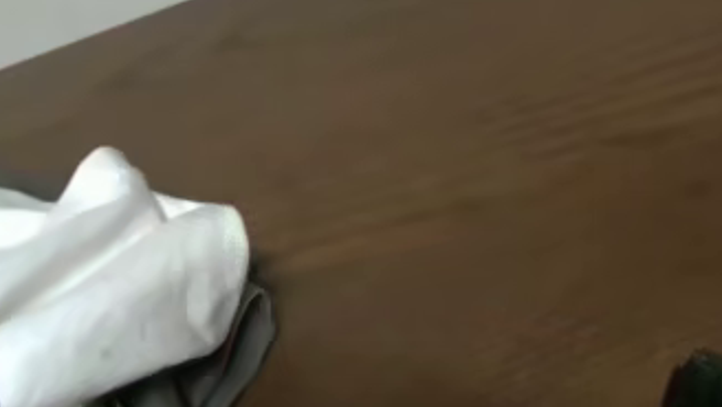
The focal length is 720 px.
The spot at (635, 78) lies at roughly 367 mm from the camera.
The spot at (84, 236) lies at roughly 244 mm from the camera.
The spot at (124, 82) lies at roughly 496 mm from the camera.
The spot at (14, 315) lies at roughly 214 mm from the camera.
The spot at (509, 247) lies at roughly 304 mm from the camera.
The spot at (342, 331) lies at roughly 291 mm from the camera.
